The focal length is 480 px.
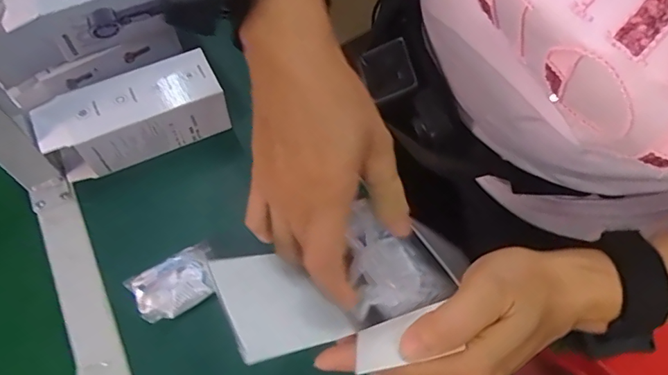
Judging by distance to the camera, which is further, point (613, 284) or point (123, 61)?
point (123, 61)

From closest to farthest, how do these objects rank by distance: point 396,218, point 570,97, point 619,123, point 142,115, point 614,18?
point 614,18, point 619,123, point 570,97, point 396,218, point 142,115

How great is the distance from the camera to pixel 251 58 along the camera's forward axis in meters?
0.278

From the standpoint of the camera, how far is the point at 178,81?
1.694ft

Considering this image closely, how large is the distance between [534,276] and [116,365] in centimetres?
38.7

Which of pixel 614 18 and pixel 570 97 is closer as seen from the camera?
pixel 614 18

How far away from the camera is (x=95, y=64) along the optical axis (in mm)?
535

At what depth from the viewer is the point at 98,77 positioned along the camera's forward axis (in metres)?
0.550

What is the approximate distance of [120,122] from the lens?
485mm

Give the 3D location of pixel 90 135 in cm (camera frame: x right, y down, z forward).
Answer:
(-24.2, -5.2, 47.6)

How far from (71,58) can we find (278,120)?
369 millimetres

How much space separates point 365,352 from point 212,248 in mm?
247

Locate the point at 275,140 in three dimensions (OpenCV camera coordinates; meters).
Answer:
(-0.032, -0.025, 0.260)

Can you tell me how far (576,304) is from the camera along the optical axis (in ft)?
0.854

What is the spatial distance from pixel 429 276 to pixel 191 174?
37.4 cm

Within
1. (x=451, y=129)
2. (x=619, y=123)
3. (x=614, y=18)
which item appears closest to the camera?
(x=614, y=18)

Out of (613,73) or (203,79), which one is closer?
(613,73)

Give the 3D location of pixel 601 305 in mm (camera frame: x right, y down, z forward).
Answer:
(147, 65, 263)

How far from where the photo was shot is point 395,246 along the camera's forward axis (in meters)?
0.290

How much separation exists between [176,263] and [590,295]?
369 mm

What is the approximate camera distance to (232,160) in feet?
1.937

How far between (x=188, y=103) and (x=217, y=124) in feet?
0.187

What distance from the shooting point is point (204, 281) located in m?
0.474
